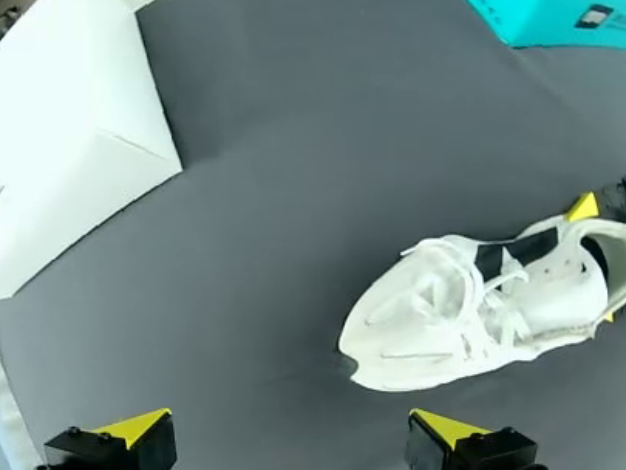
- I need the actual distance from pixel (399,374) to the white box @ (50,130), not the on-screen one. Give it in cm. Say it as you would aloud.
- thirty-two centimetres
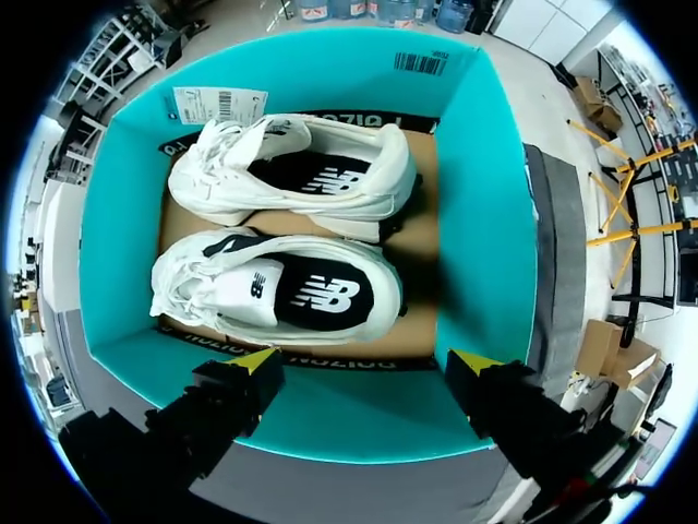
- I need the actual distance from pixel (518,209) to the paper tag @ (217,106), not the on-screen one. Give it in cm. Say it as you would aloud.
- twenty-nine centimetres
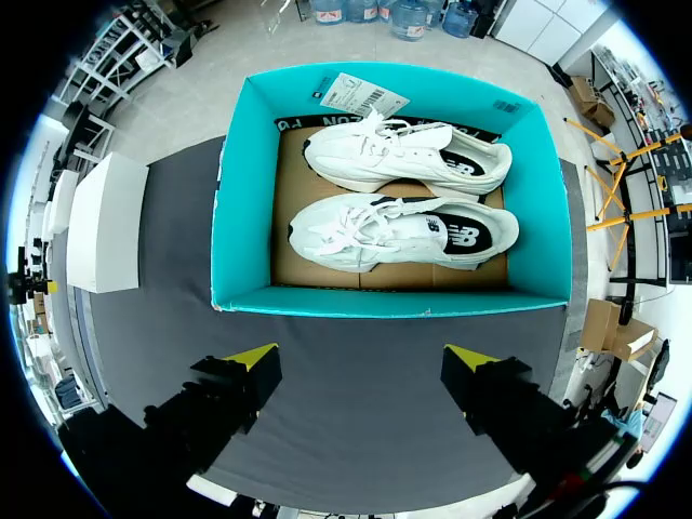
- I need the actual distance from pixel (373,311) to pixel (453,168), not the on-screen one. Give it in cm. Say it as you would aloud.
- twenty-four centimetres
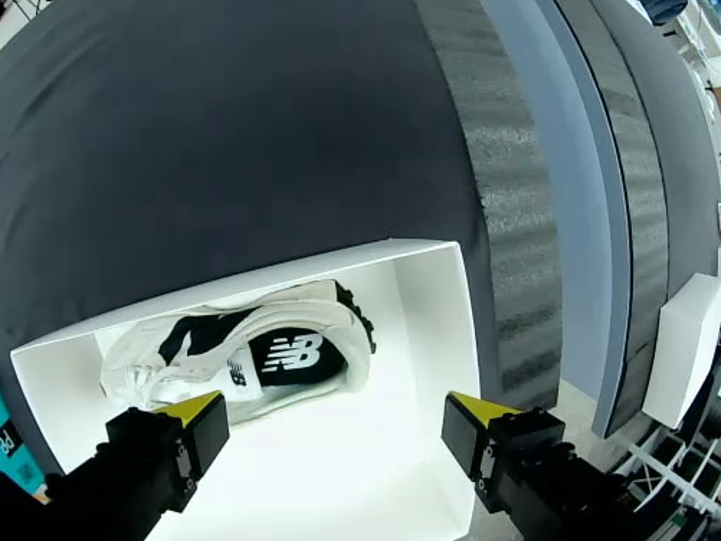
- I need the actual distance from pixel (160,134) to pixel (89,255), not the on-screen one. Give it in cm. Say it as you would aloud.
- sixteen centimetres
